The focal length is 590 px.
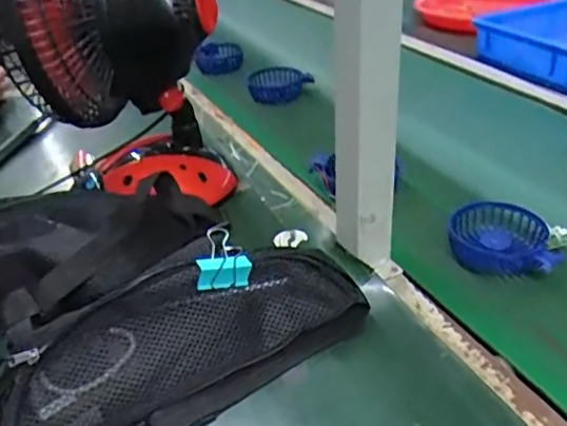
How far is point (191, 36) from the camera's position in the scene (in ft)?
1.961

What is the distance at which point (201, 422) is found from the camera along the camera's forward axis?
0.428 metres

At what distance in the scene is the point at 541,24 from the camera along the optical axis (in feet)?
3.169

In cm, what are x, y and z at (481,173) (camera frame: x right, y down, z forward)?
(22.7, -4.5, 67.5)

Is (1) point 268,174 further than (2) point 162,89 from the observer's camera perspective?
Yes

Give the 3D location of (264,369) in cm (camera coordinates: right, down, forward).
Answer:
(-1.5, 12.3, 45.9)

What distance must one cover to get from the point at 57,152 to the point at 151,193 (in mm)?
305

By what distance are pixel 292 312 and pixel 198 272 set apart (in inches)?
3.39

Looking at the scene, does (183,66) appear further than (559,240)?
Yes

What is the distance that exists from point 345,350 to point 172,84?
1.129ft

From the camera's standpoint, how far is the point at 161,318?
0.442 m

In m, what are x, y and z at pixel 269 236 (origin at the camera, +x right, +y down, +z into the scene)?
(-0.015, 0.025, 0.623)

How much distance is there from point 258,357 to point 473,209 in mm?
271

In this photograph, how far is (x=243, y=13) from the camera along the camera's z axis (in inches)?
43.71

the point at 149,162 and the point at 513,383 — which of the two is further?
the point at 149,162

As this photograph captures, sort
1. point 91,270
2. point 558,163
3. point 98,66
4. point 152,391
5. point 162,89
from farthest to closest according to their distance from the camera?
point 558,163
point 162,89
point 98,66
point 91,270
point 152,391

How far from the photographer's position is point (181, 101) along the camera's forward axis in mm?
664

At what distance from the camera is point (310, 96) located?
0.913 meters

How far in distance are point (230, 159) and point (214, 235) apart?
1.011 feet

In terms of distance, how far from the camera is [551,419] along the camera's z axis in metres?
0.412

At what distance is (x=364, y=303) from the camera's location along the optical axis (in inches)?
18.98

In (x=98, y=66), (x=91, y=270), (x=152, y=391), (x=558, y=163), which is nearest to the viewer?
(x=152, y=391)

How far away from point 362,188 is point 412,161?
14.3 cm
